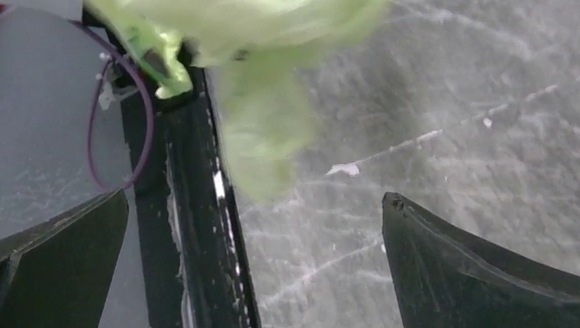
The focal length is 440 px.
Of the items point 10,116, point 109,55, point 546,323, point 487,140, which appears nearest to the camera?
point 546,323

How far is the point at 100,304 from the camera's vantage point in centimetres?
12.9

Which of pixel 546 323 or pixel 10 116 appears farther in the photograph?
pixel 10 116

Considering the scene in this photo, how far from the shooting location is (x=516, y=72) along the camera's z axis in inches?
15.44

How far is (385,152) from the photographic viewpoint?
1.373 feet

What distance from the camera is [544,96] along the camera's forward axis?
37.8 cm

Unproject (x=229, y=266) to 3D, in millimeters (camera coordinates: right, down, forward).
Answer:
(-63, 104, 447)

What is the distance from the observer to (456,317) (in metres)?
0.094

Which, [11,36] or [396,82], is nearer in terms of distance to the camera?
[396,82]

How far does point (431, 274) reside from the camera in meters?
0.107

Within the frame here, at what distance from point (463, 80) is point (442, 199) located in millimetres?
113

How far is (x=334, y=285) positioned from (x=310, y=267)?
0.028 meters

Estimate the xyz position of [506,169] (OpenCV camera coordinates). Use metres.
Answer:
(0.181, 0.004, 0.374)

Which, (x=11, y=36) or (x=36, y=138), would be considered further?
(x=11, y=36)

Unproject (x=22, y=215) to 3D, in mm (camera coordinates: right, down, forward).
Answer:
(-371, 72, 587)

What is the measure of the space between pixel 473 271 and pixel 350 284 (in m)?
0.324

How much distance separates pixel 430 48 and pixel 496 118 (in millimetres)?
94

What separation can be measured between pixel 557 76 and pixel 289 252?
0.928ft

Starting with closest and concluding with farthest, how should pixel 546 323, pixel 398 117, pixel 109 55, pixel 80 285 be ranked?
pixel 546 323, pixel 80 285, pixel 398 117, pixel 109 55

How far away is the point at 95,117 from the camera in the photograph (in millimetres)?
583

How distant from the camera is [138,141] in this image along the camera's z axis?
1.763 feet

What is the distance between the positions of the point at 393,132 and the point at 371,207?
75 mm

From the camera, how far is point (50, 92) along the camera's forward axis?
64.0 cm
